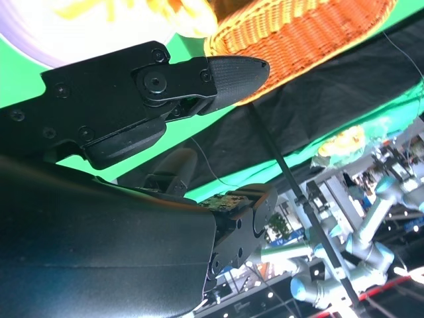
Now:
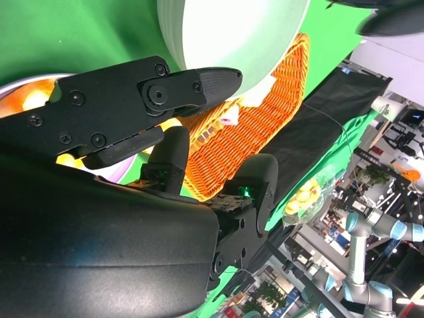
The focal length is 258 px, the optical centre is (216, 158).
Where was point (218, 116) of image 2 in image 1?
[275, 1]
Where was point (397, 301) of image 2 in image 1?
[395, 268]
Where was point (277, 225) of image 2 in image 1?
[304, 162]
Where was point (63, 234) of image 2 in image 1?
on the gripper
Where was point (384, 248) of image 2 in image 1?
[406, 223]
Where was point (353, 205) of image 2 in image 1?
[393, 167]
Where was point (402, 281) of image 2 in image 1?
[409, 256]
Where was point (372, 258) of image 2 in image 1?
[389, 228]
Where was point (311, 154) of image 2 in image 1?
[371, 98]
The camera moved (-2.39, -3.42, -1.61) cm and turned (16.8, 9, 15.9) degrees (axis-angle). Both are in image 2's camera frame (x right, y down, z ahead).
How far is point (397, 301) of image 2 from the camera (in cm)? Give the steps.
Same point in image 1: (395, 268)
Lens distortion: small
Without the rotation = (395, 268) rotated by (-16.8, -9, -15.9) degrees = (395, 299)
Disparity in x = 395 - 397 = -2 px, too small to triangulate
Estimated depth ≈ 441.5 cm
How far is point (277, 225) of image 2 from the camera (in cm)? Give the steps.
Same point in image 1: (304, 162)
Lens distortion: small
Without the rotation = (304, 162) rotated by (-16.8, -9, -15.9) degrees = (271, 218)
Disparity in y = 218 - 225 = -7 px, too small to triangulate
Estimated depth ≈ 112.4 cm
